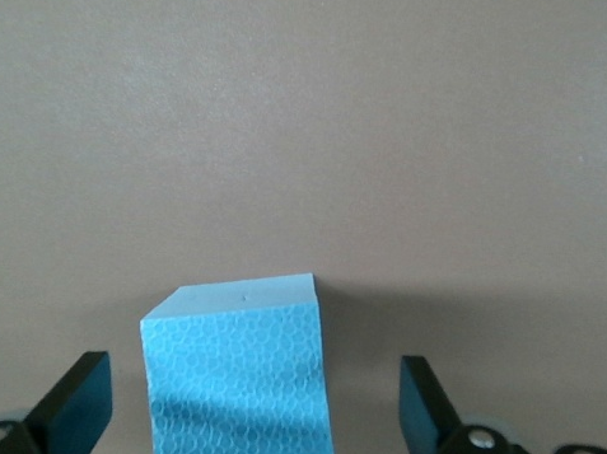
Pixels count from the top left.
Left/right offset of the blue block with respect to the end effector? Give it in inches.
0.2 inches left
